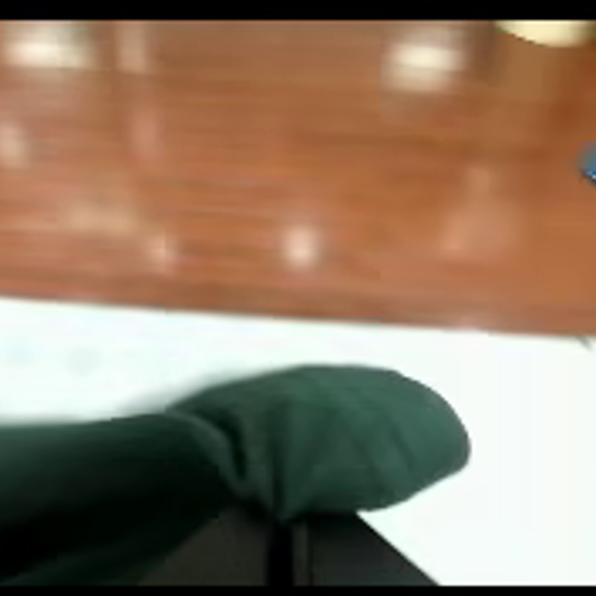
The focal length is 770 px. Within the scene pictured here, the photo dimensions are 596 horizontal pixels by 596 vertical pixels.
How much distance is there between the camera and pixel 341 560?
0.454ft

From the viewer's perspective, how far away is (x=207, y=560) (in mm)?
135

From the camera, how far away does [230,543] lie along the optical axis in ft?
0.47

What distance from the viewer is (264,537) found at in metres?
0.15

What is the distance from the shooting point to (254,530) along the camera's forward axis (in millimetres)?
152
